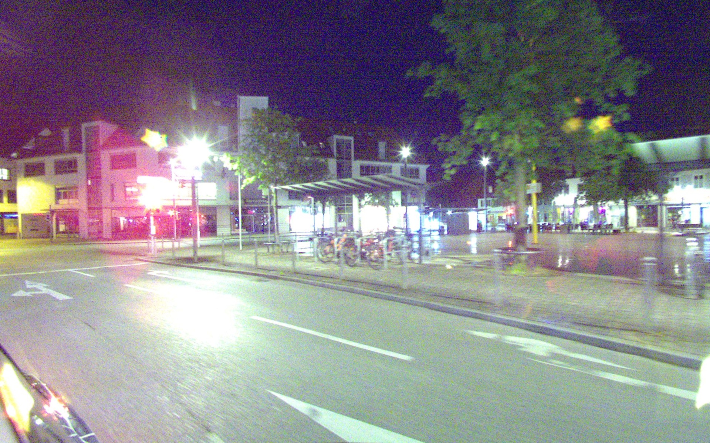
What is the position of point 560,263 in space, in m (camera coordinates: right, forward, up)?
(5.94, 10.36, -1.18)

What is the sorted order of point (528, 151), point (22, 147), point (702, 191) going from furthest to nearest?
point (22, 147), point (702, 191), point (528, 151)

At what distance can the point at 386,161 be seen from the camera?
57324 millimetres

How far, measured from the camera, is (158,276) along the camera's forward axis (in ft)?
37.7

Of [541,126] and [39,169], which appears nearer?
[541,126]

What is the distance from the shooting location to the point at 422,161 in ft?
202

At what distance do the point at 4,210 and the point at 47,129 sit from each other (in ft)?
48.0

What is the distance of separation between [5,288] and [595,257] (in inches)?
675

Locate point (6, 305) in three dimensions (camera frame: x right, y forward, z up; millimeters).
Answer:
(-6883, 7403, -1673)

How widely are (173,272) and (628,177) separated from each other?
3877 cm

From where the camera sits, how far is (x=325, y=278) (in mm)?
9274

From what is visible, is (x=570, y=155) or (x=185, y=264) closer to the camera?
(x=570, y=155)

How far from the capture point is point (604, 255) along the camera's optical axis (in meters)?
12.6

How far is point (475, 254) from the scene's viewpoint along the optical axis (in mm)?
13533

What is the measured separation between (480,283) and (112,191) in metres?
46.7

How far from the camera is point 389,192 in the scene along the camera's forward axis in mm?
11769

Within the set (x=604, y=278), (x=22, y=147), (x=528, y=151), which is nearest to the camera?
(x=604, y=278)

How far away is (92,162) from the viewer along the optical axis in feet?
148

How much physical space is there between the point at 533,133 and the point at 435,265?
4.18 metres

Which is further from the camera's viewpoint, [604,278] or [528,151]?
[528,151]

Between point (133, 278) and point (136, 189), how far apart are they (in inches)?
1371

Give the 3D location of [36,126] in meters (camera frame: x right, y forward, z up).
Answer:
(-51.13, 60.18, 14.97)

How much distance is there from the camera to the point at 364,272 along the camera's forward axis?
979cm
